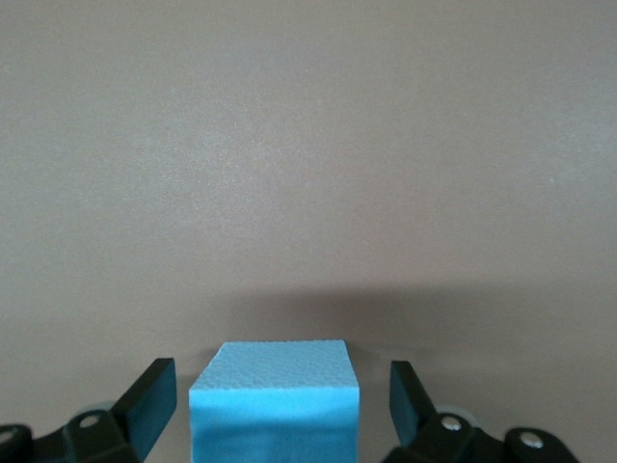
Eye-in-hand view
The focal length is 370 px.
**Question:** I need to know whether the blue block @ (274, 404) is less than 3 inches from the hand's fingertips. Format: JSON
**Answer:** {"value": true}

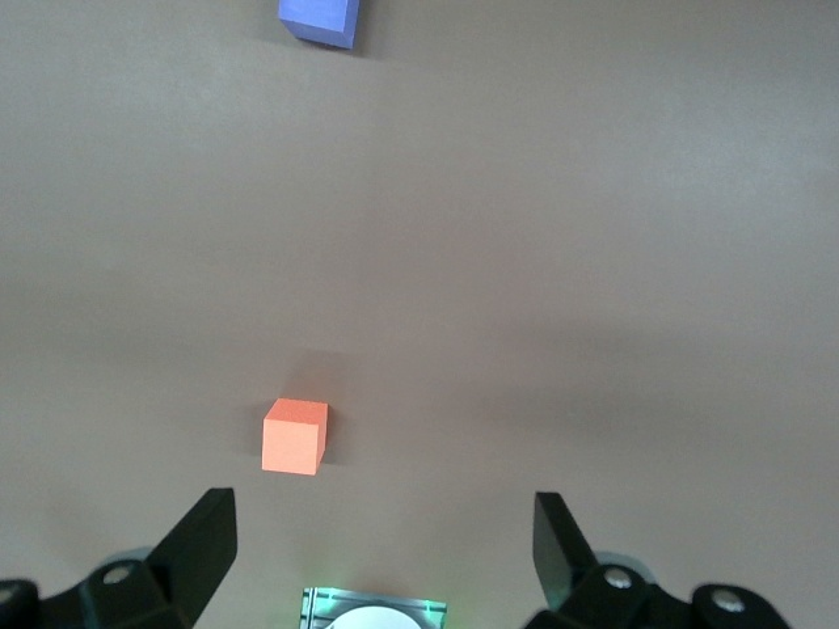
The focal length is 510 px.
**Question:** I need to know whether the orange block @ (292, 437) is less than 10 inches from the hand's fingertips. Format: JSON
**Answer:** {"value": false}

